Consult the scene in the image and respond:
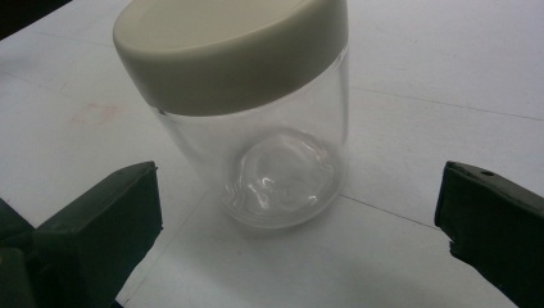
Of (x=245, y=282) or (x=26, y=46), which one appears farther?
(x=26, y=46)

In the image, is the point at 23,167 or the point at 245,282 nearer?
the point at 245,282

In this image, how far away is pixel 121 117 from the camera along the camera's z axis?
0.856 feet

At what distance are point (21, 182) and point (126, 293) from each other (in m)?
0.16

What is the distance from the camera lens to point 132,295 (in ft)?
0.50

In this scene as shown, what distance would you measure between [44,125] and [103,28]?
20.1cm

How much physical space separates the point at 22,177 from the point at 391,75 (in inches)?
12.53

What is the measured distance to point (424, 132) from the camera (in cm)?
18.0

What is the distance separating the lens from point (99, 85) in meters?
0.31

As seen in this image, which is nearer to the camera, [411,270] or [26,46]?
[411,270]

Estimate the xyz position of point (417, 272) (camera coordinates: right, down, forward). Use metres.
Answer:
(0.069, 0.056, 0.131)

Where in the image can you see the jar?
[257, 121]

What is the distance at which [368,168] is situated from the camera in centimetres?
17.2

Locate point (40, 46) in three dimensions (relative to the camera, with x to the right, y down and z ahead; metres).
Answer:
(-0.344, -0.159, 0.412)

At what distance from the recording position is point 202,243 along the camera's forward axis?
164 millimetres

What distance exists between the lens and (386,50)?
24.2 cm

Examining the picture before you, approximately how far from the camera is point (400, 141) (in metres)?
0.18

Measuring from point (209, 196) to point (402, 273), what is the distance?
0.12m
